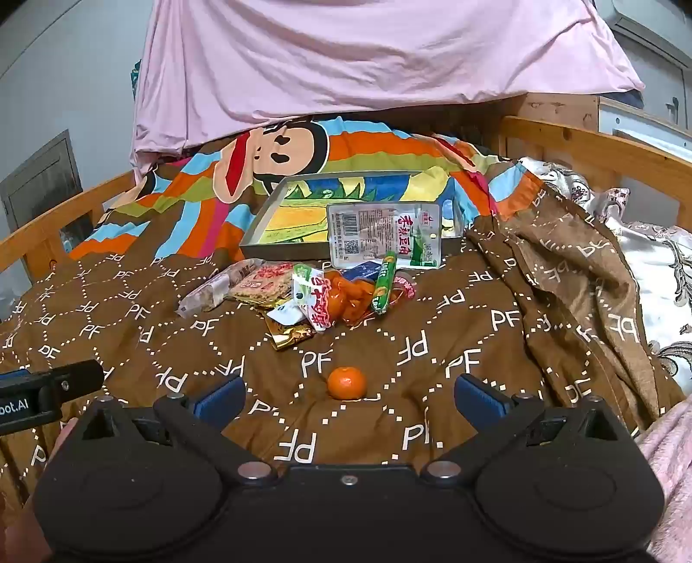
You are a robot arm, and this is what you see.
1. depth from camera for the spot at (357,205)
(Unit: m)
about 0.423 metres
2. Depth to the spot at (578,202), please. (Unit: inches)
about 13.7 inches
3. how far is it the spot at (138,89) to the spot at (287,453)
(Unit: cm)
about 119.7 centimetres
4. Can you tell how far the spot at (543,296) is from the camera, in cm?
about 29.4 centimetres
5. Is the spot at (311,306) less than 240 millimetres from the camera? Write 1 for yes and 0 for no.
0
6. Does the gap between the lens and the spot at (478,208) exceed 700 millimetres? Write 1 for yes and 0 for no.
0
